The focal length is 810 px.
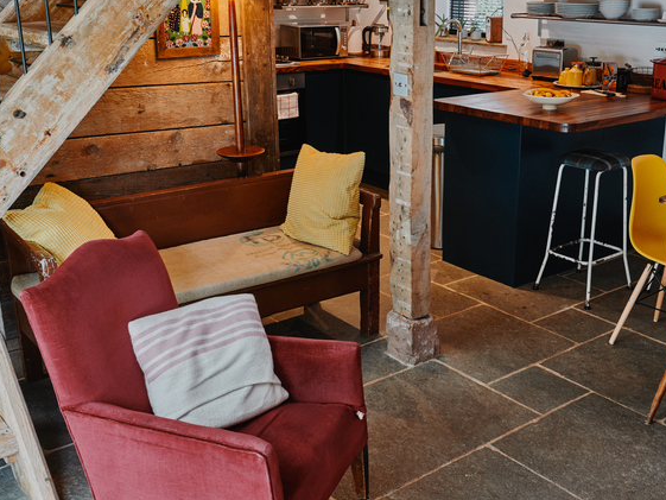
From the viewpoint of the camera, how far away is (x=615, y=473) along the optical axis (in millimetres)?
2985

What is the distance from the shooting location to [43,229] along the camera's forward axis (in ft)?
11.4

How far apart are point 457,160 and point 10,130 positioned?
2806 millimetres

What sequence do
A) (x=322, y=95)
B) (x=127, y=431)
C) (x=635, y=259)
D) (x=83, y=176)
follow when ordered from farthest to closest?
(x=322, y=95) > (x=635, y=259) > (x=83, y=176) > (x=127, y=431)

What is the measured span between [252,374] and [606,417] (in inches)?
63.6

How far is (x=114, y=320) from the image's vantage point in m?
2.61

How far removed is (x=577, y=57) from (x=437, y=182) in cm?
166

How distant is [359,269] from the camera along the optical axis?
4.11 meters

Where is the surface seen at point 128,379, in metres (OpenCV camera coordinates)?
(-0.62, 0.39, 2.57)

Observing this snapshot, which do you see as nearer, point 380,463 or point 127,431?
point 127,431

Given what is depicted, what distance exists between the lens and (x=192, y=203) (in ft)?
13.7

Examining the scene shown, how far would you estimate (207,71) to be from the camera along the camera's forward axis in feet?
14.9

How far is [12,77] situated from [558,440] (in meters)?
2.66

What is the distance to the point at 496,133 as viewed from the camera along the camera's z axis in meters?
4.63

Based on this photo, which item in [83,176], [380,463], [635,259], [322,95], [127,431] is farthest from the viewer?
[322,95]

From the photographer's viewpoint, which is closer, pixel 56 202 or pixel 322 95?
pixel 56 202

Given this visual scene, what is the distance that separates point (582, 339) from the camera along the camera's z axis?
13.5ft

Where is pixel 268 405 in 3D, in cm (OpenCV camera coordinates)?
(-20, 50, 267)

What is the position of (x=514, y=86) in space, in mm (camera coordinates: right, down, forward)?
(1333, -1203, 5815)

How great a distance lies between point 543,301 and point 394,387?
54.0 inches

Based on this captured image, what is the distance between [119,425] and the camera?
2.31m

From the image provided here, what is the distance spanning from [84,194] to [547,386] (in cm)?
254

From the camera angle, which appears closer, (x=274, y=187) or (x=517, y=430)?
(x=517, y=430)
